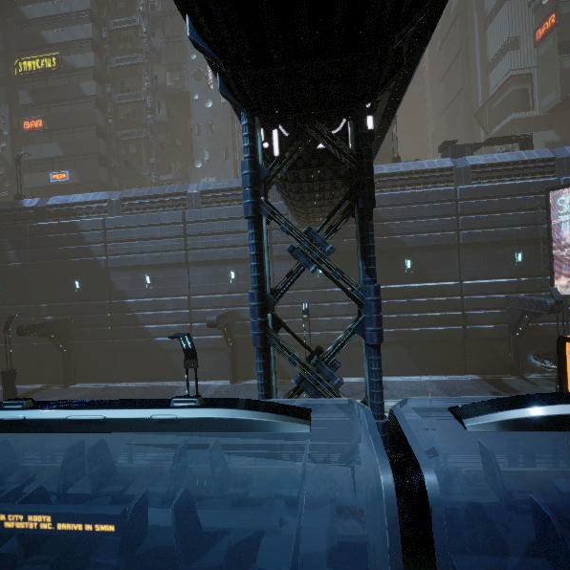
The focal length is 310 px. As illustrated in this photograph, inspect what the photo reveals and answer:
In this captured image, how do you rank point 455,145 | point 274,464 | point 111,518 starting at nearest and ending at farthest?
point 111,518 < point 274,464 < point 455,145

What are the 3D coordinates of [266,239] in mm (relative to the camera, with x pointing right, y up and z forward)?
(-469, 1174, 7804)

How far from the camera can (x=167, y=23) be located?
33.8 meters

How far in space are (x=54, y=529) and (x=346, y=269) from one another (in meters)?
18.3

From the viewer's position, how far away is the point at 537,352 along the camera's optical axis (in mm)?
18190

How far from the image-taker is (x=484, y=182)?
19.3 m

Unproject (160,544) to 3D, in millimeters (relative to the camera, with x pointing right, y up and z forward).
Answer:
(-1838, -3825, 4661)

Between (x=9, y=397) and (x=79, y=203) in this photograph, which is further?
(x=79, y=203)

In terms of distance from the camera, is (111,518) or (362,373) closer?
(111,518)

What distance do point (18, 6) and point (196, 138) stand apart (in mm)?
23732

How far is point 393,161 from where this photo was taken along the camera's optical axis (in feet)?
72.1

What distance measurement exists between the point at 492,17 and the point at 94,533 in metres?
59.9

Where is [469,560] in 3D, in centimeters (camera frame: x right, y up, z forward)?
(240, -359, 406)

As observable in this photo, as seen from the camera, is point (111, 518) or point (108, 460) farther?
point (108, 460)

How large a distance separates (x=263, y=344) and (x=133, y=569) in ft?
13.2

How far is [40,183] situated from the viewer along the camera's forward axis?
33076 mm

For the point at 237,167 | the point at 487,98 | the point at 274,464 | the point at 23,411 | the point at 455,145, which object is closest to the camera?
the point at 23,411

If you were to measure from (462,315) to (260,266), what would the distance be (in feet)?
56.2

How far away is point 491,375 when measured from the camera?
1911 centimetres

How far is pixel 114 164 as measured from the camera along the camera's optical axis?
32848 mm

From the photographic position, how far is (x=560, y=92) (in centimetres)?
3296

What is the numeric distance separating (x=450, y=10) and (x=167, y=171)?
5620 cm

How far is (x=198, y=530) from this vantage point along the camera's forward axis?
4145 millimetres
